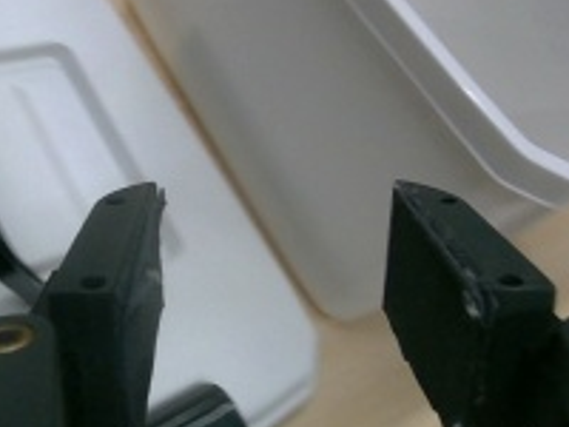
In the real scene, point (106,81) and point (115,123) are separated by 2 centimeters, point to point.
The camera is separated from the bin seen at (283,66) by 24 centimeters.
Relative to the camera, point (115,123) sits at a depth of 24 centimeters.
